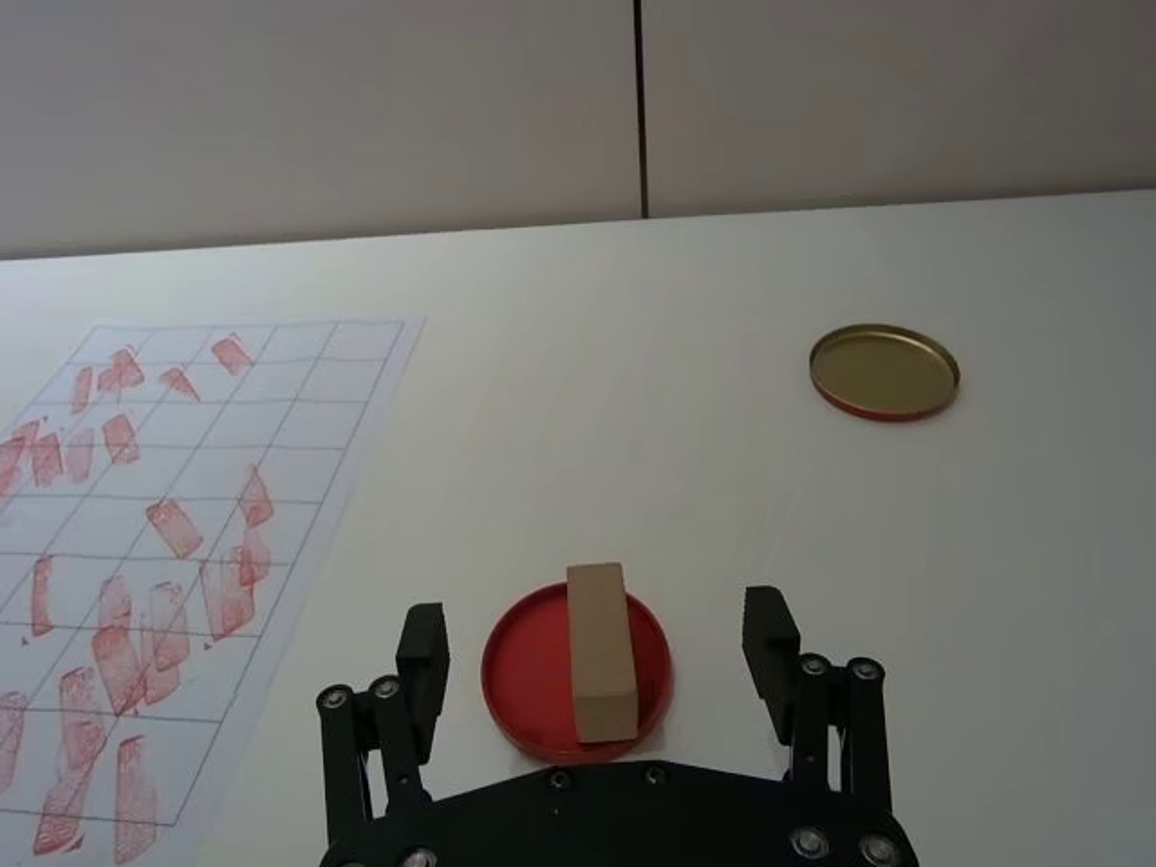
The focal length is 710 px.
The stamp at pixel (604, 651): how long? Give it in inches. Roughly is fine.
2 in.
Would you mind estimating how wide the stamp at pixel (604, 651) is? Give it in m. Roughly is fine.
0.02 m.
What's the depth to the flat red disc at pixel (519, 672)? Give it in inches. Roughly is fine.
10 in.
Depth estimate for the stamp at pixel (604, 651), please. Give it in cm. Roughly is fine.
21 cm.
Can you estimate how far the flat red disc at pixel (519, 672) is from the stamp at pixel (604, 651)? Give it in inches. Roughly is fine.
2 in.
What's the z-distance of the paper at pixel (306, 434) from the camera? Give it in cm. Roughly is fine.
35 cm.
